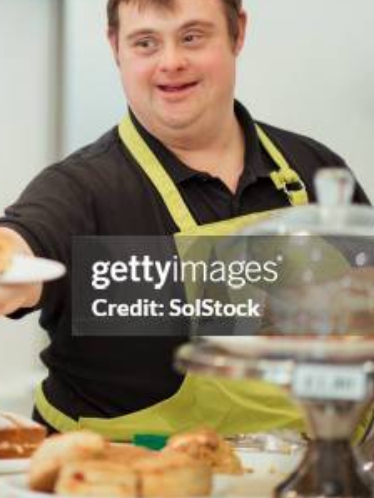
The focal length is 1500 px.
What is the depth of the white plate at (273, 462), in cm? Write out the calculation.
Opposite edges: (235, 453), (302, 455)
Real size ≈ 10.0 cm
Size in pixels = √((302 - 235)² + (455 - 453)²) = 67 px
Depth = focal length × real size / size in pixels = 1500 × 10.0 / 67 = 223.9 cm
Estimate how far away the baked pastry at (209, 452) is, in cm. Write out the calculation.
Opposite edges: (170, 437), (243, 471)
Real size ≈ 11.4 cm
Size in pixels = √((243 - 170)² + (471 - 437)²) = 81 px
Depth = focal length × real size / size in pixels = 1500 × 11.4 / 81 = 211.1 cm
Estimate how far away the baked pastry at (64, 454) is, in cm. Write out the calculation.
Opposite edges: (29, 487), (95, 433)
Real size ≈ 11.5 cm
Size in pixels = √((95 - 29)² + (487 - 433)²) = 85 px
Depth = focal length × real size / size in pixels = 1500 × 11.5 / 85 = 202.9 cm
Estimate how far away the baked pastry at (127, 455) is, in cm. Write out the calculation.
Opposite edges: (109, 445), (153, 456)
Real size ≈ 6.2 cm
Size in pixels = √((153 - 109)² + (456 - 445)²) = 45 px
Depth = focal length × real size / size in pixels = 1500 × 6.2 / 45 = 206.7 cm
